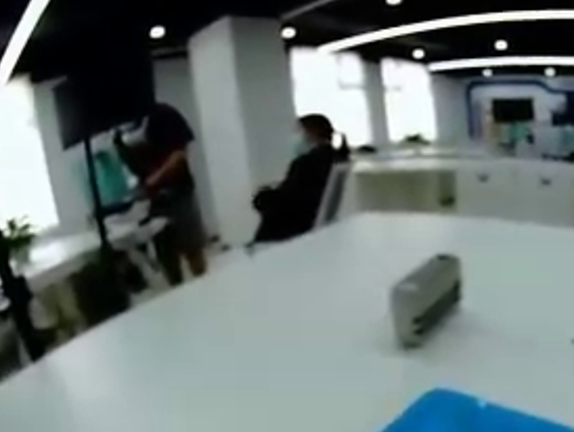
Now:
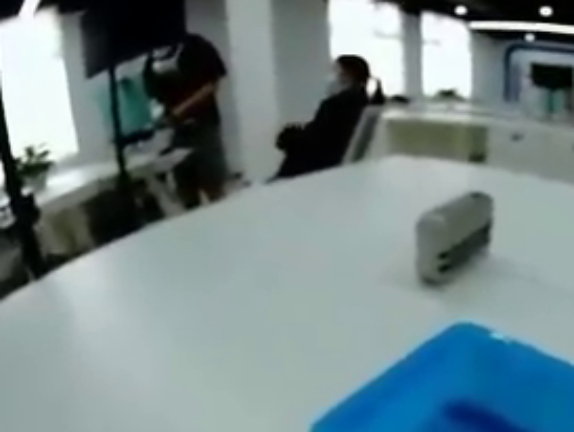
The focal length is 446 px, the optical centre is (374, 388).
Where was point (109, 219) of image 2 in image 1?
[94, 289]
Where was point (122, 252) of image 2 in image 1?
[115, 333]
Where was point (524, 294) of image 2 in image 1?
[496, 347]
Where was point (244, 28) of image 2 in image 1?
[210, 91]
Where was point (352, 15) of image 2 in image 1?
[315, 68]
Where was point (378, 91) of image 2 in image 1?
[343, 146]
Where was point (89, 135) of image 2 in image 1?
[68, 206]
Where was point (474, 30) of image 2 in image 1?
[433, 72]
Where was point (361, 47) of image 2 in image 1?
[325, 100]
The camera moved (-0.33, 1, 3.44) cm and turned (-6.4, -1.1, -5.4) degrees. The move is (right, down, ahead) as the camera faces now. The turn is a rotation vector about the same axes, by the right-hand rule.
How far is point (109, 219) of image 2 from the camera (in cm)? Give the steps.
In image 1: (94, 289)
Lens distortion: too large to triangulate
Depth ≈ 207.3 cm
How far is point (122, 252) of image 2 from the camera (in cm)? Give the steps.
In image 1: (115, 333)
Lens distortion: too large to triangulate
Depth ≈ 55.8 cm
